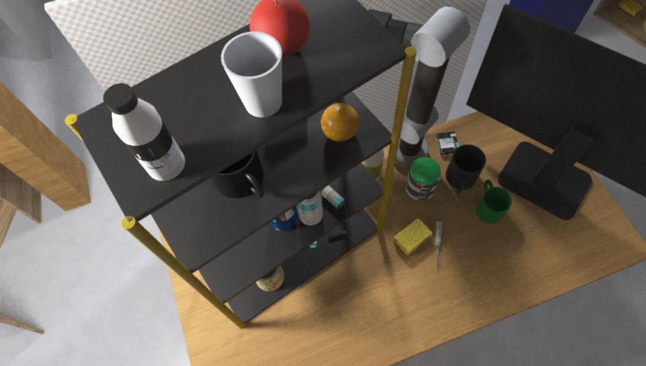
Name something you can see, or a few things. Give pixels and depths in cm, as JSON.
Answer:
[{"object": "mug", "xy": [467, 162], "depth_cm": 136.1}, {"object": "screwdriver", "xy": [438, 237], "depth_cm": 126.3}, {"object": "cup", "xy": [255, 62], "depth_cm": 60.9}, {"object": "box", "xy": [447, 142], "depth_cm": 138.3}]

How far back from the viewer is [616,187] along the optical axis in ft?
7.074

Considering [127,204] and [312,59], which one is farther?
[312,59]

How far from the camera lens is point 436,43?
0.922m

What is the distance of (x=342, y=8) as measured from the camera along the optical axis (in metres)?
0.710

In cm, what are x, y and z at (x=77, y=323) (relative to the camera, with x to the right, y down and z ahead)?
(-102.7, 58.7, 198.5)

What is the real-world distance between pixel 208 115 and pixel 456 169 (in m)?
0.813

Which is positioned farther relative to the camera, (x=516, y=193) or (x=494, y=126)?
(x=494, y=126)

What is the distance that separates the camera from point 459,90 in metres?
2.431

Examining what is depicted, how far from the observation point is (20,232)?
2180 mm

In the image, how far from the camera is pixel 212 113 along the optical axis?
0.635 m

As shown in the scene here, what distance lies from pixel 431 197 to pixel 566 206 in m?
0.361

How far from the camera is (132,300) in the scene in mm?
2020

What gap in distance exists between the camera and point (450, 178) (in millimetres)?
1321

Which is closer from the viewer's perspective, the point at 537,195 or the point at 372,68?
the point at 372,68

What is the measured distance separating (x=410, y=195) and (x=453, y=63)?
747mm

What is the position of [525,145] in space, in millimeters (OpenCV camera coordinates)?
(588, -110, 1382)

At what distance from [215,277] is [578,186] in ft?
3.296
